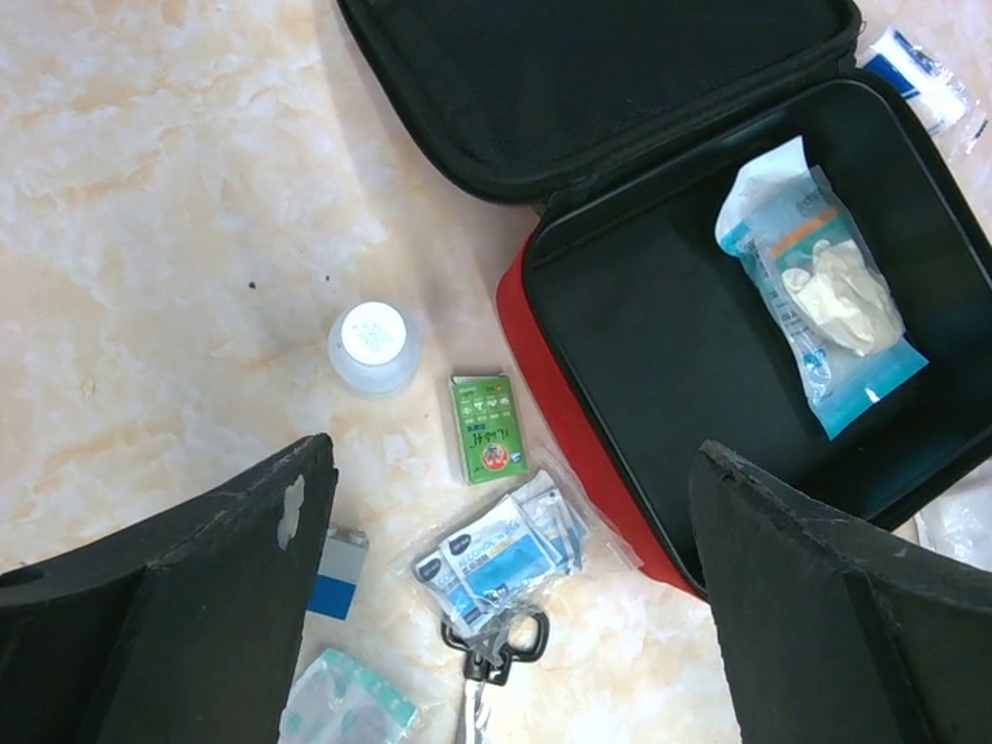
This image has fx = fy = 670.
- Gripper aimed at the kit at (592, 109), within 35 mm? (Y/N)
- N
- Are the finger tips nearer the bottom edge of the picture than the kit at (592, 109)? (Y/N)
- Y
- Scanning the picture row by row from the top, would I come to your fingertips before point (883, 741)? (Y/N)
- Y
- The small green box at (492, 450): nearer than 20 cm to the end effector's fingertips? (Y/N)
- N
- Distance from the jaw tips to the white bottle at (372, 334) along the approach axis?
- 12.4 cm
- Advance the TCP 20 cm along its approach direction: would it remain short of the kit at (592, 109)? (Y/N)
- Y
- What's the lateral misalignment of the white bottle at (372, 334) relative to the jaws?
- left by 5.9 cm
